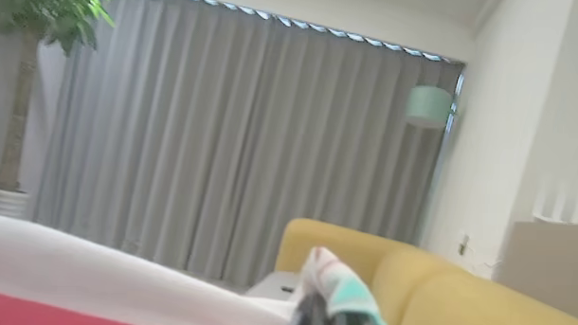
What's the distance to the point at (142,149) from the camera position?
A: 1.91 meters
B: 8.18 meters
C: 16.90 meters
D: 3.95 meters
D
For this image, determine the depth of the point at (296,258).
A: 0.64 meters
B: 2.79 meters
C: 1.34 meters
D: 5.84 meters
B
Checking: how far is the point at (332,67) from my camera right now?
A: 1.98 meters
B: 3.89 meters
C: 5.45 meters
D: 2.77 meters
B
